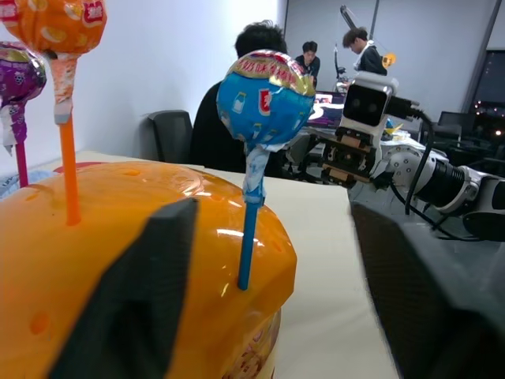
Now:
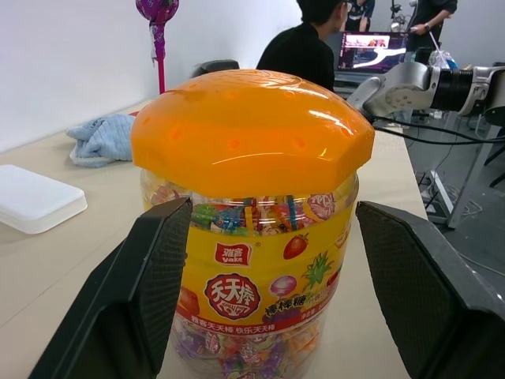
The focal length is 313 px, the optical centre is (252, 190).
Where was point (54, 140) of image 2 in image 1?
out of view
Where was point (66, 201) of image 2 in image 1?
out of view
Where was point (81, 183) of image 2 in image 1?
out of view
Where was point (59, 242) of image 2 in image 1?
out of view
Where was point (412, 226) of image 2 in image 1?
on the gripper
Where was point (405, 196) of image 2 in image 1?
[345, 261]
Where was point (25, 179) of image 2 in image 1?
out of view
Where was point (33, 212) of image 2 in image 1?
out of view
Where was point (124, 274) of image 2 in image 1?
on the gripper
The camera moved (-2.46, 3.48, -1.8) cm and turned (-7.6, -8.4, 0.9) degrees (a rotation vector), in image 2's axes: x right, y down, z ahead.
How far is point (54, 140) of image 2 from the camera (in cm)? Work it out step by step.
In image 1: out of view, so can't triangulate
Depth by eye: about 64.2 cm
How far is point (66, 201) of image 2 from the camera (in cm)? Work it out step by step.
In image 1: out of view, so can't triangulate
Depth by eye: about 39.2 cm
